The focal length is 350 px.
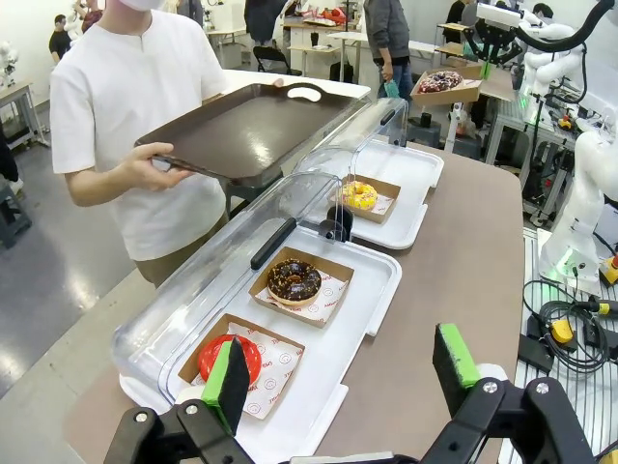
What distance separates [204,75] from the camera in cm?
71.7

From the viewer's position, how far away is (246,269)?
0.400 metres

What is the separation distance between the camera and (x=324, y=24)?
11.154ft

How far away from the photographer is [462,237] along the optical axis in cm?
73.0

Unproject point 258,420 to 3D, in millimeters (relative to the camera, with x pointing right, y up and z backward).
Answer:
(-68, -248, -428)

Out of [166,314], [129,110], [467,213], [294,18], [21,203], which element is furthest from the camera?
[294,18]

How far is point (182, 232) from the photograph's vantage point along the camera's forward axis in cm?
77.3

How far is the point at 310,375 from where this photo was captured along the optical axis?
0.484m

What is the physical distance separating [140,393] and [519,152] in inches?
109.23

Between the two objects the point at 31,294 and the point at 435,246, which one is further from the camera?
the point at 31,294

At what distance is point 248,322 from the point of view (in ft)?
1.699

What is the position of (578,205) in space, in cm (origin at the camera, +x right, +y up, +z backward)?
(72.4, 8.5, -73.8)

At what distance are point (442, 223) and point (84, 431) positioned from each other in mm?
809

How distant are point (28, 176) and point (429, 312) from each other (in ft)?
11.903

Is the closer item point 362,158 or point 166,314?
point 166,314

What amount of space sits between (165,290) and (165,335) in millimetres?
70

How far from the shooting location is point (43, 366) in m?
1.282

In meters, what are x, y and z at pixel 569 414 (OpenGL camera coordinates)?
(0.079, -0.054, -0.075)

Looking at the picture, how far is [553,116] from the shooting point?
6.529ft

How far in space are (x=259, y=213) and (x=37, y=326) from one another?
1.785m

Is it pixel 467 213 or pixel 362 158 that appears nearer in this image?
pixel 467 213

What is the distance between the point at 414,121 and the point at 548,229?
1.297 meters

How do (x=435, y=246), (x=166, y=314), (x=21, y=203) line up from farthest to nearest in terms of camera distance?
(x=21, y=203) → (x=435, y=246) → (x=166, y=314)
